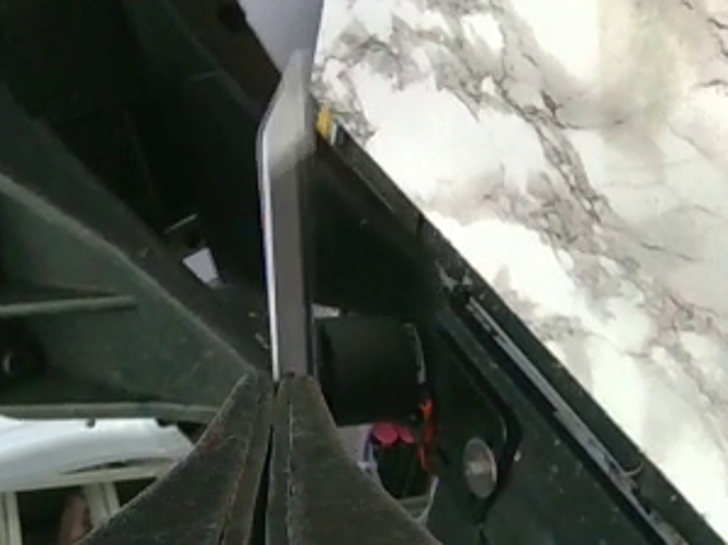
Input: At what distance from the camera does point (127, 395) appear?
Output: 18.1cm
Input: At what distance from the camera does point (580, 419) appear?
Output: 43.2cm
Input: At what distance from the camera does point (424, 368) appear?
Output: 53.6cm
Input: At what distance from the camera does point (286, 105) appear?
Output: 14.6cm
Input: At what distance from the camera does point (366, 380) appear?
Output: 51.7cm
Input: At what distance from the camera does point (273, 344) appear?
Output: 14.9cm
